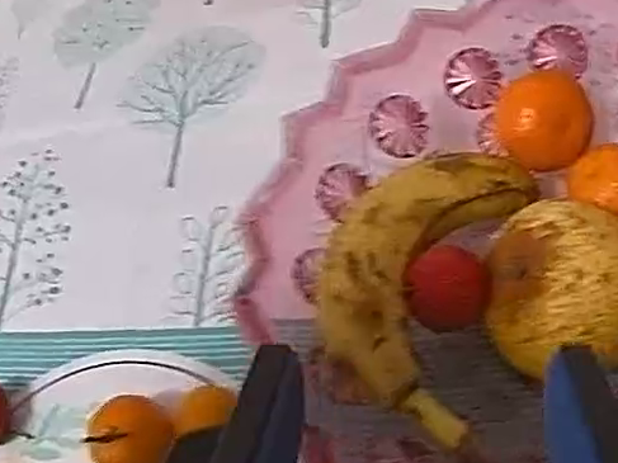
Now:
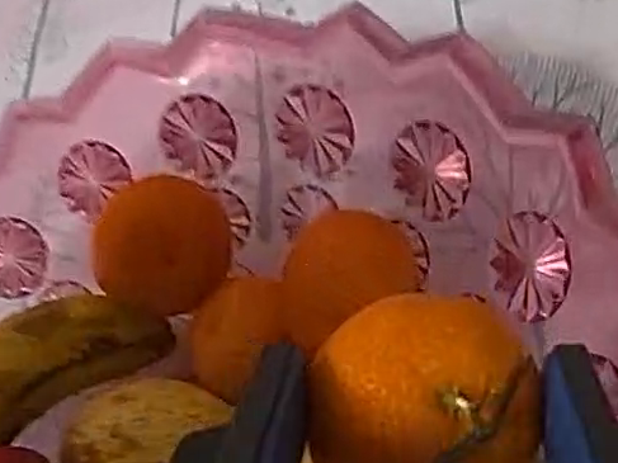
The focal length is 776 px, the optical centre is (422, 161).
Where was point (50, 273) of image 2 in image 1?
[431, 142]
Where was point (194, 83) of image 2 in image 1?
[565, 14]
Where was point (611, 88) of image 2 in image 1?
out of view
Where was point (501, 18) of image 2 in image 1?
out of view
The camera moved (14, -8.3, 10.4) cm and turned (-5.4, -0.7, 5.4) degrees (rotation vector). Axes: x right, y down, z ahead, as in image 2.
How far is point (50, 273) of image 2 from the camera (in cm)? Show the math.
Match in image 1: (431, 142)
Lens distortion: too large to triangulate
Estimated depth ≈ 25.4 cm
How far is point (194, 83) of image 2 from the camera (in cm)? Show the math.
Match in image 1: (565, 14)
Lens distortion: too large to triangulate
Estimated depth ≈ 25.1 cm
